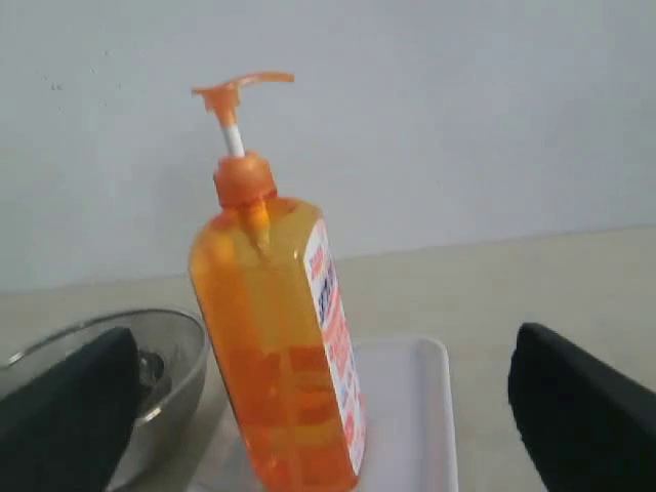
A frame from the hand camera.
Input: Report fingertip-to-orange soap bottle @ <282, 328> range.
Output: around 197 mm
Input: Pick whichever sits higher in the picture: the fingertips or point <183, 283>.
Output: point <183, 283>
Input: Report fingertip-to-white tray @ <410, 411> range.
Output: around 337 mm
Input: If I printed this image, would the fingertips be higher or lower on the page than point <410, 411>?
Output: higher
